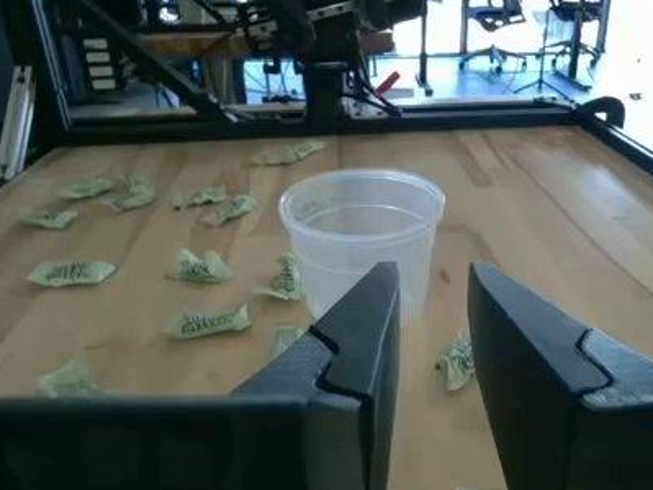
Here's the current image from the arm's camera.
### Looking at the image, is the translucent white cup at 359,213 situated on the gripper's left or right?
left

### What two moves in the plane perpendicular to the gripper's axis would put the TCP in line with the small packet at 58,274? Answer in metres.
left: 0.276 metres, down: 0.144 metres

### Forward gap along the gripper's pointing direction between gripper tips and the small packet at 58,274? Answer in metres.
~0.273 metres

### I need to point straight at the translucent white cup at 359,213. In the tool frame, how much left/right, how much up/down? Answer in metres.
left: 0.038 metres, down: 0.091 metres

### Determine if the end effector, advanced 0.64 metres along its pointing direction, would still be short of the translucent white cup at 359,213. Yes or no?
no

